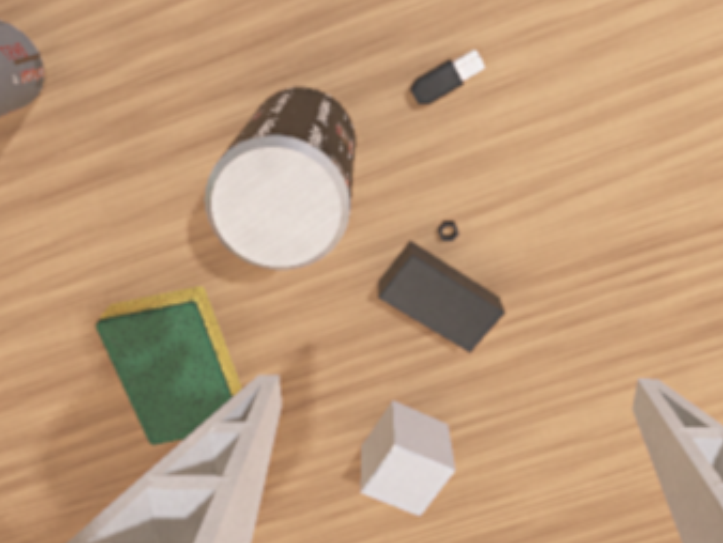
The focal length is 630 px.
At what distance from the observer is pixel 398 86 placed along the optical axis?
0.377m

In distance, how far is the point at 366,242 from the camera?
1.399 feet

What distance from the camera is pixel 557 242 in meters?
0.424

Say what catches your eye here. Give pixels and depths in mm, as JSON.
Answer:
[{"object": "nut", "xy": [445, 225], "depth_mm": 412}, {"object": "plug", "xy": [445, 78], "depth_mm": 361}, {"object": "block", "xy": [439, 298], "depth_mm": 417}, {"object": "can", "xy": [285, 182], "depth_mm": 279}]

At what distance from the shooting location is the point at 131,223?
423 mm

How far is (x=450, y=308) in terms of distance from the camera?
421 mm

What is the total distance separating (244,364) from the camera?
0.474 m

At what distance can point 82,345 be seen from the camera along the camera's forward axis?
46.7 cm

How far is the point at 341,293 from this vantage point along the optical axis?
44.5cm
